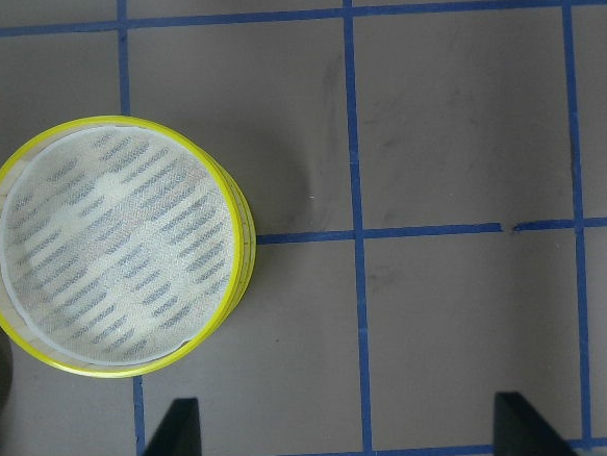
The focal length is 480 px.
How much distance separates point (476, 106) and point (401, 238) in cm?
16.2

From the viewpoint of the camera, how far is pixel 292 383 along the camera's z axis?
1.703 ft

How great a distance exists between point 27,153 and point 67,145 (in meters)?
0.03

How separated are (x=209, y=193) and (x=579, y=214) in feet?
1.27

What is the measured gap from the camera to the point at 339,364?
518 mm

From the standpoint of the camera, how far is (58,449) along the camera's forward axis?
52.4 cm

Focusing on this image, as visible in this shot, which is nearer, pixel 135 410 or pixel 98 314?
pixel 98 314

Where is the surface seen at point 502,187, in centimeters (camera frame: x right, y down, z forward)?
(21.3, -4.3, 51.1)

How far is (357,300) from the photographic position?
516 millimetres

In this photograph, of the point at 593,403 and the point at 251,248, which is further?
the point at 593,403

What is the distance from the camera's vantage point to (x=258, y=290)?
51.7 centimetres

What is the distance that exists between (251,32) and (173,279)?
27.4 centimetres

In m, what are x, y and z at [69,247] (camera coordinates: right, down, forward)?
(-0.209, 0.017, 0.433)

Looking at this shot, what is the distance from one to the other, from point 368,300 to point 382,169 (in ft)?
0.46

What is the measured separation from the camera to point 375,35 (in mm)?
510

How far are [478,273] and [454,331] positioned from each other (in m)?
0.07

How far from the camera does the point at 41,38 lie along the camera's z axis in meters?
0.52

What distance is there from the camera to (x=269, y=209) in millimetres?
515

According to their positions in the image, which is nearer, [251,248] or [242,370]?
[251,248]

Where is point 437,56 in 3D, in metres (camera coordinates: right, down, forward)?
(0.143, -0.183, 0.510)

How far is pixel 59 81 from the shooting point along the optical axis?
516 millimetres
